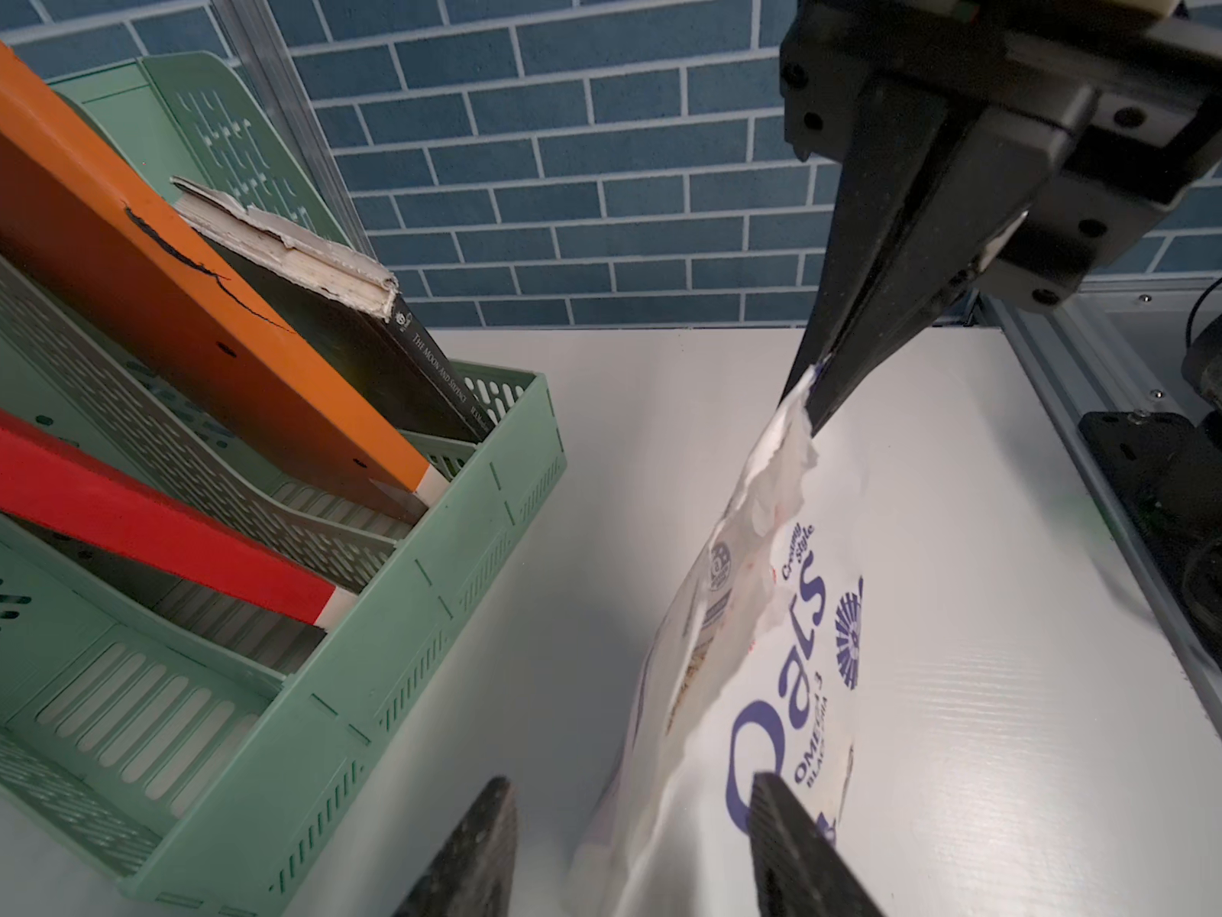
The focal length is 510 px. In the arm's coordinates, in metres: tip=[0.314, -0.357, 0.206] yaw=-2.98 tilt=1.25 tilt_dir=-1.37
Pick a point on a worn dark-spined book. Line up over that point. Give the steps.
Worn dark-spined book: at (331, 291)
Going straight down, the gripper lands at: (633, 782)
Error right in the image ≈ -0.141 m
Error up in the image ≈ 0.202 m
Image right, in the arm's axes = (cos(yaw), sin(yaw)) = (cos(-2.98), sin(-2.98)) = (-0.987, -0.161)
Image up, in the arm's axes = (-sin(yaw), cos(yaw)) = (0.161, -0.987)
Move = error right × image right + error up × image up = -0.141 × (-0.987, -0.161) + 0.202 × (0.161, -0.987) = (0.172, -0.177) m
New position = tip + move = (0.314, -0.357) + (0.172, -0.177) = (0.486, -0.534) m
Length of the move = √(0.172² + (-0.177)²) = 0.247 m
Lined up already (within 0.02 m)? 0.247 ≥ 0.02, so no
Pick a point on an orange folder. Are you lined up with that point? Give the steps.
Orange folder: at (36, 141)
Going straight down, the gripper lands at: (633, 782)
Error right in the image ≈ -0.154 m
Error up in the image ≈ 0.135 m
Image right, in the arm's axes = (cos(yaw), sin(yaw)) = (cos(-2.98), sin(-2.98)) = (-0.987, -0.161)
Image up, in the arm's axes = (-sin(yaw), cos(yaw)) = (0.161, -0.987)
Move = error right × image right + error up × image up = -0.154 × (-0.987, -0.161) + 0.135 × (0.161, -0.987) = (0.174, -0.108) m
New position = tip + move = (0.314, -0.357) + (0.174, -0.108) = (0.488, -0.465) m
Length of the move = √(0.174² + (-0.108)²) = 0.205 m
Lined up (within 0.02 m)? 0.205 ≥ 0.02, so no
